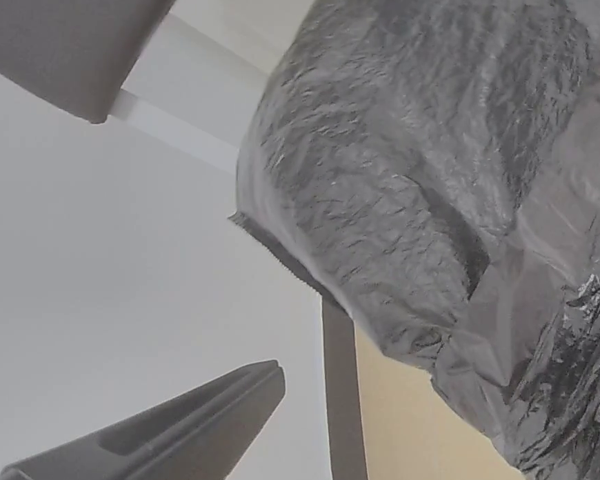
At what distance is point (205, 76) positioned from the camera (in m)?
0.63

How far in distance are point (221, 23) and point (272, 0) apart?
0.10 meters

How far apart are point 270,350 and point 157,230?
311mm

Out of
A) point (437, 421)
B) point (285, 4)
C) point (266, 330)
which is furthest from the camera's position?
point (266, 330)

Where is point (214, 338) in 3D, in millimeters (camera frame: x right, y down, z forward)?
(-151, 166, 634)

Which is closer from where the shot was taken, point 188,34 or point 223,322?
point 188,34

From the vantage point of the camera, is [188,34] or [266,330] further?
[266,330]

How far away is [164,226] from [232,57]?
0.31 meters

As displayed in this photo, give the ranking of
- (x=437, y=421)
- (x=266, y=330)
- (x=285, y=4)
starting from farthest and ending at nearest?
1. (x=266, y=330)
2. (x=437, y=421)
3. (x=285, y=4)

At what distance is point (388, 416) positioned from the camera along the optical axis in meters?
0.73

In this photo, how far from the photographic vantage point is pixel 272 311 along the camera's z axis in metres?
0.76

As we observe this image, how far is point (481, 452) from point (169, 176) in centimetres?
69.4

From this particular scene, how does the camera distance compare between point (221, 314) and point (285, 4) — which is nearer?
point (285, 4)

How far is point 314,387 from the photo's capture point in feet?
2.48

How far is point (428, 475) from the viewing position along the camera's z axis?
0.60 m

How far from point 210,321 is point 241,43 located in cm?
47.7

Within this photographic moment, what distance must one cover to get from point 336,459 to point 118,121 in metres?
0.72

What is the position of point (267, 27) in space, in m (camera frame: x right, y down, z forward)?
(-0.077, -0.350, 0.561)

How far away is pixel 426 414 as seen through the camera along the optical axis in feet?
2.12

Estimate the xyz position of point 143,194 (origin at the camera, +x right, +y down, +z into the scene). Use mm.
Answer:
(-248, -64, 577)

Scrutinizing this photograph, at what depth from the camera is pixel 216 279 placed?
2.291 feet

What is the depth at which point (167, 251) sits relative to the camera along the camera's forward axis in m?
0.60

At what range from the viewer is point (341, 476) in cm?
69.6
